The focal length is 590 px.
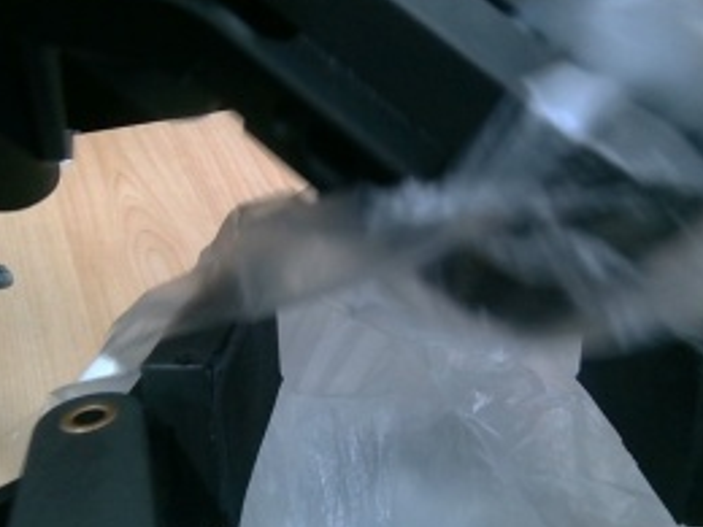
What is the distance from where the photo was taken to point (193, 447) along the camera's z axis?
0.091 m

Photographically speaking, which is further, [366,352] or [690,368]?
[366,352]

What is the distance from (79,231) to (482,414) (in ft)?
0.942

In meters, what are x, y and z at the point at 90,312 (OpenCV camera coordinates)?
(-0.151, 0.028, 0.350)

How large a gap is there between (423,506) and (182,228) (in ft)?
0.806

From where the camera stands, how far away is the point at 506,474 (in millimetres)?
287

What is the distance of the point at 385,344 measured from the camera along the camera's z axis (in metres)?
0.338

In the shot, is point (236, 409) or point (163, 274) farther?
point (163, 274)

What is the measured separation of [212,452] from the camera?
92 millimetres

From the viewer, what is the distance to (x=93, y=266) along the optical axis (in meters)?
0.378

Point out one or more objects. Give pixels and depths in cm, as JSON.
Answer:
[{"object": "plastic bag", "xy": [420, 477], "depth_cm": 28.3}]

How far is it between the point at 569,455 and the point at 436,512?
0.076 metres

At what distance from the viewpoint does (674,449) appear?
94 mm

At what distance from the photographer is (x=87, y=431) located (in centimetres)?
8.3

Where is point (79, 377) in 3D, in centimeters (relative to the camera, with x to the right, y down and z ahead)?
(-14.2, 5.9, 31.5)

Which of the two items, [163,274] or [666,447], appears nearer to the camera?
[666,447]

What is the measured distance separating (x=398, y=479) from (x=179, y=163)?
0.306 meters

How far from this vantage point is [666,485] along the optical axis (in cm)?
9.7
